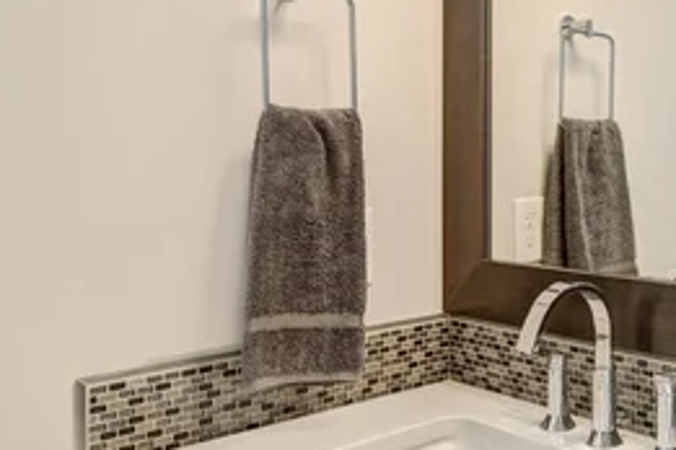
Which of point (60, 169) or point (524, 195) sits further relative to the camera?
point (524, 195)

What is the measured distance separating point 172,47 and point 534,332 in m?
0.59

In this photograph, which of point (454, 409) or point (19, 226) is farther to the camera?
point (454, 409)

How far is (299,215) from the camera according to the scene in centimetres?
115

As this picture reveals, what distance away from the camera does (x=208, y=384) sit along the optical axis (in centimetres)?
115

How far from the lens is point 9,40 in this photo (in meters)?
1.01

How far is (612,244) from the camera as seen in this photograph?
3.81 feet

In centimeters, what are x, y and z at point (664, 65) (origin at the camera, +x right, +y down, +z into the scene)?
(46, -23, 111)

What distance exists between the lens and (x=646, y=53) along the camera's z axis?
1.14m

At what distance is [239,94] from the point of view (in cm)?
116

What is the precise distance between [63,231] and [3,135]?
0.41 ft

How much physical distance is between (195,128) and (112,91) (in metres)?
0.11

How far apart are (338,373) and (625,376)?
1.32 feet

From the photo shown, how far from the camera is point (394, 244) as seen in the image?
1.31 m

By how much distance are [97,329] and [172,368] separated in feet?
0.36

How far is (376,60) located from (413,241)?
29 cm

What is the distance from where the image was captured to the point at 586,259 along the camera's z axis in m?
1.19

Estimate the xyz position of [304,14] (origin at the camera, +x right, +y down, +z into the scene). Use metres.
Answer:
(-0.04, -0.30, 1.21)

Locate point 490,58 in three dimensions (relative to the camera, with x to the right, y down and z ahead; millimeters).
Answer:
(246, -268, 1299)

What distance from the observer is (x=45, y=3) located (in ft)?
3.36
